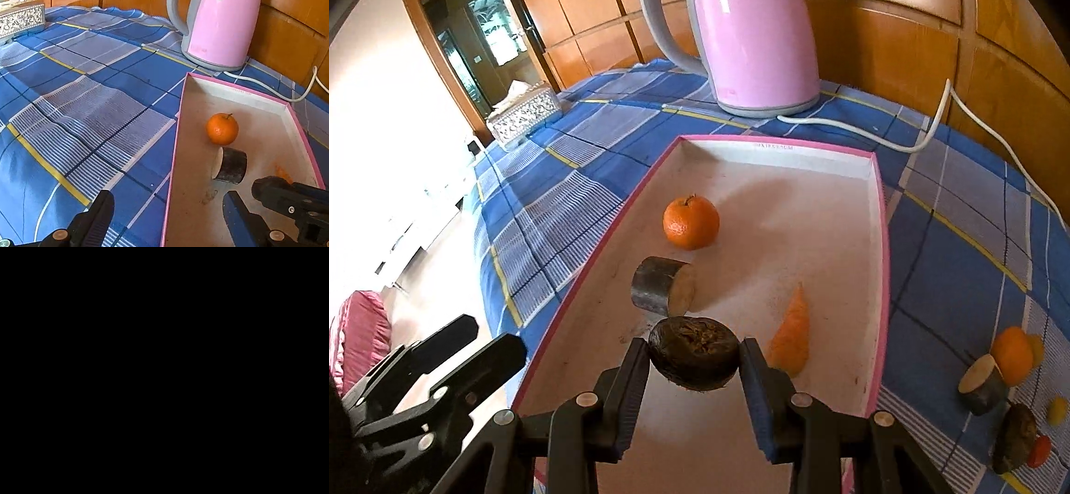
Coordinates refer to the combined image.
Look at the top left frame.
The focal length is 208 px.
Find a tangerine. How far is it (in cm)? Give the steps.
Location: (222, 129)
Opposite edges: (205, 129), (239, 129)
Span in pixels = 239 − 205 = 34 px
Actual span ≈ 4.0 cm
Distance from the camera = focal length × actual span / span in pixels = 208 × 4.0 / 34 = 24.5 cm
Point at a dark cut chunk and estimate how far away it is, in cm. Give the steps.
Location: (232, 165)
Opposite edges: (225, 181), (235, 149)
Span in pixels = √((235 − 225)² + (181 − 149)²) = 34 px
Actual span ≈ 3.3 cm
Distance from the camera = focal length × actual span / span in pixels = 208 × 3.3 / 34 = 20.2 cm
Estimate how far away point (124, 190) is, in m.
0.188
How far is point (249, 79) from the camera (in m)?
0.383
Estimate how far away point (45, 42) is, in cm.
39.7
